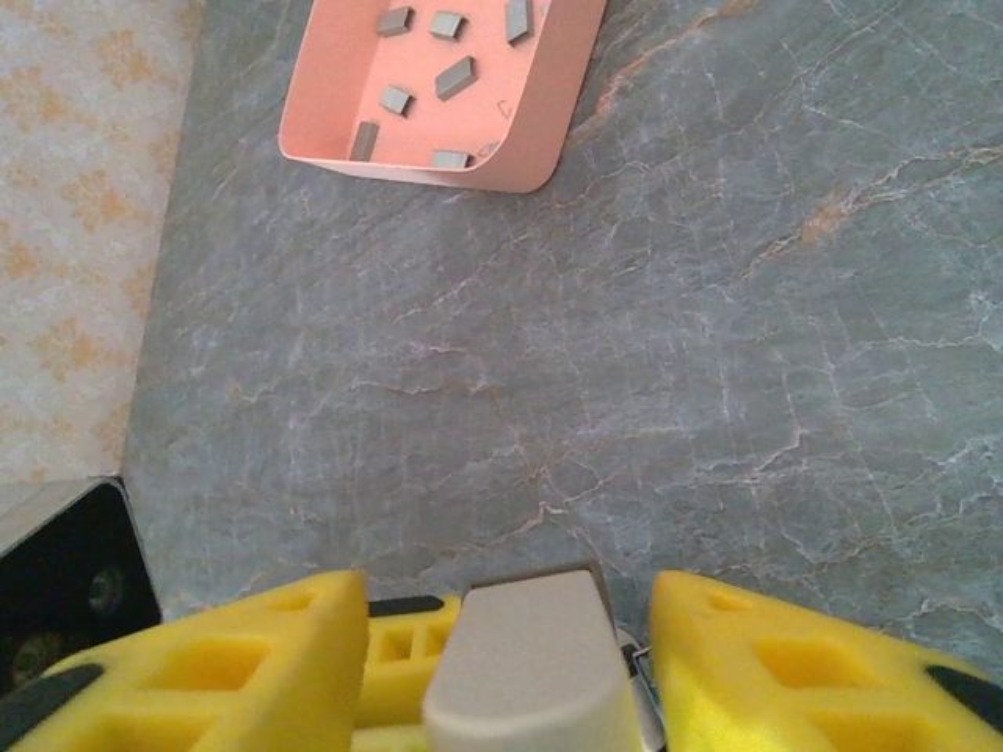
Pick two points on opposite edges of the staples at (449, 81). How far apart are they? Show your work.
Actual size ≈ 2.5 cm
Edge pixels: (436, 91), (474, 66)
Size in pixels = √((474 - 436)² + (91 - 66)²) = 45 px
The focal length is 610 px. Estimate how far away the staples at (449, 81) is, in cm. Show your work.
Depth = focal length × actual size / size in pixels = 610 × 2.5 / 45 = 33.9 cm
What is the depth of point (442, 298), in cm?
31.5
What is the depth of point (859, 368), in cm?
19.5
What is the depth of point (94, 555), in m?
0.119
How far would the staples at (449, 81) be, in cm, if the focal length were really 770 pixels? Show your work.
Depth = focal length × actual size / size in pixels = 770 × 2.5 / 45 = 42.8 cm
